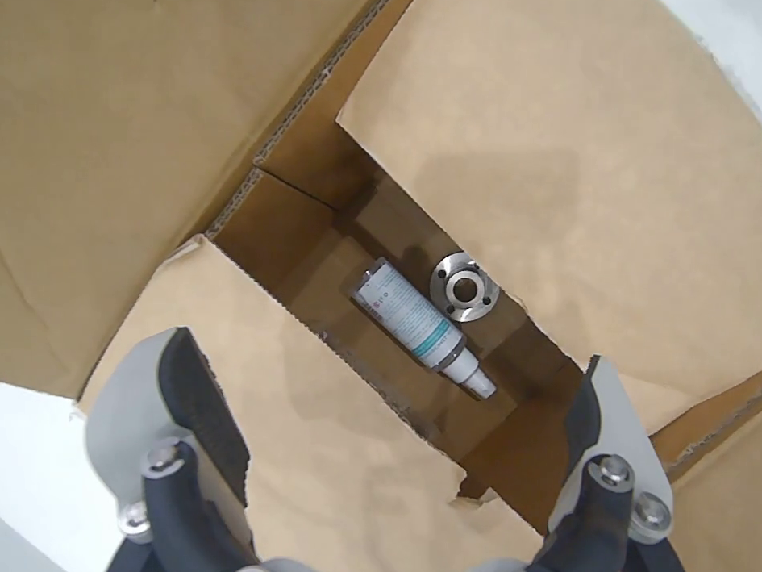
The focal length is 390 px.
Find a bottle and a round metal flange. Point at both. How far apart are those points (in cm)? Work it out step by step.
Bottle: at (384, 293), depth ≈ 29.7 cm
Round metal flange: at (463, 290), depth ≈ 32.5 cm
Offset in the image plane ≈ 6.6 cm
Depth offset = 32.5 − 29.7 = 2.8 cm
Total distance = √(offset in the image plane² + depth offset²) = √(6.6² + 2.8²) = 7.2 cm
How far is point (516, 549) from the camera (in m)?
0.18
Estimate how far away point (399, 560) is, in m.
0.19
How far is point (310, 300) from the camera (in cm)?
34.0
